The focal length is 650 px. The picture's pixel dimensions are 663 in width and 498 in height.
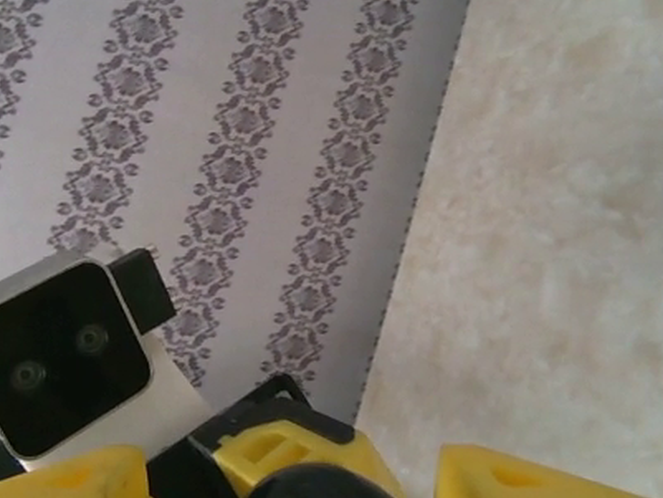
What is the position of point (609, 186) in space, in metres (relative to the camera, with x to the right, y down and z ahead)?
(0.203, -0.046, 0.489)

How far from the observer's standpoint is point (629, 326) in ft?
1.46

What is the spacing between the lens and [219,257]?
739mm

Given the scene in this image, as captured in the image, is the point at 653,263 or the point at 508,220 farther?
the point at 508,220

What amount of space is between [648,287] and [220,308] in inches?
17.99

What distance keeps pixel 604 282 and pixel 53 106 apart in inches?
21.44

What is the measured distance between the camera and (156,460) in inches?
6.94

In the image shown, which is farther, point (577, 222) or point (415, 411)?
point (415, 411)

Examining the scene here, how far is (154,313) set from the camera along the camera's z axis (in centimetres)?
18.9

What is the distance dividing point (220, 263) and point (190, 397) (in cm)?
54.7

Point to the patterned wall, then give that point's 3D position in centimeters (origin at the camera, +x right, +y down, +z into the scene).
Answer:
(90, 25), at (-25.5, -23.6, 66.3)

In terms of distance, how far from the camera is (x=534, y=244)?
54.8cm

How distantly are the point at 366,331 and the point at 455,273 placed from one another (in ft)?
0.67

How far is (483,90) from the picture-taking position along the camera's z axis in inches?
26.74

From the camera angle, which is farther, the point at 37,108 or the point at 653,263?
the point at 37,108

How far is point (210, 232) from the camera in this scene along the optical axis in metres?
0.73

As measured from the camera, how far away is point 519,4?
2.151 ft

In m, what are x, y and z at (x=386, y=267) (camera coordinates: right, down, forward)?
(0.067, 0.022, 0.818)
